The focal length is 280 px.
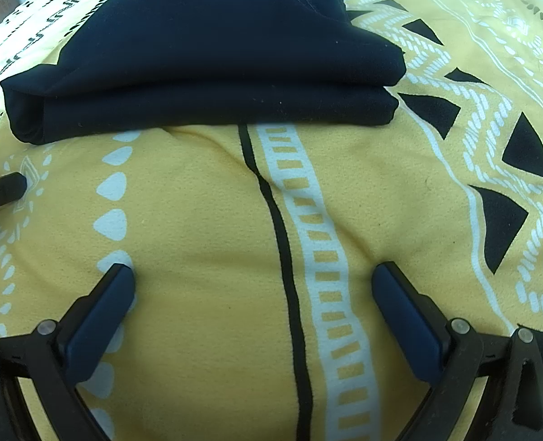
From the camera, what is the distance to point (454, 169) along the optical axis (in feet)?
0.35

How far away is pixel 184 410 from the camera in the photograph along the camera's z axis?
0.247 feet

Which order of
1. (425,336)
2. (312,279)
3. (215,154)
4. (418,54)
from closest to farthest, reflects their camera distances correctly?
1. (425,336)
2. (312,279)
3. (215,154)
4. (418,54)

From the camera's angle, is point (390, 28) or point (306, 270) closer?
point (306, 270)

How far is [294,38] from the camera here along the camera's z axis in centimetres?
10.7

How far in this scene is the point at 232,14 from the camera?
132 mm

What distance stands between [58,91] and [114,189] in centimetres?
6.9

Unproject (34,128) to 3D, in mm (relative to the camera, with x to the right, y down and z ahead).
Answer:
(-159, -57, 128)

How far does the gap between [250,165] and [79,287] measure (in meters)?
0.09

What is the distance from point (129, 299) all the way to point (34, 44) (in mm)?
471

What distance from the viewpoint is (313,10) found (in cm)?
13.4

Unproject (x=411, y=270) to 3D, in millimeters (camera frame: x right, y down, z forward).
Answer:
(51, 19, 92)

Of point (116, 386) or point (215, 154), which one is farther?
point (215, 154)

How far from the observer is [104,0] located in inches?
11.44

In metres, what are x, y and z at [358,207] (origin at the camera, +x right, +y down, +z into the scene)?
(0.033, -0.005, 0.103)

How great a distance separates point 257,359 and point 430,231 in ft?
0.26

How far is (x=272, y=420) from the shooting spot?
0.245ft

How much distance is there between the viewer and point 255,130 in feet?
0.40

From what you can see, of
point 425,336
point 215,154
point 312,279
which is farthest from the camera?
point 215,154

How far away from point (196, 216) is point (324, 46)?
9.0 cm

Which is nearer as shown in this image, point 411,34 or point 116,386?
point 116,386

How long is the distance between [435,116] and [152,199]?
14.6cm

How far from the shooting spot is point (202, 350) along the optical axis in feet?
0.28
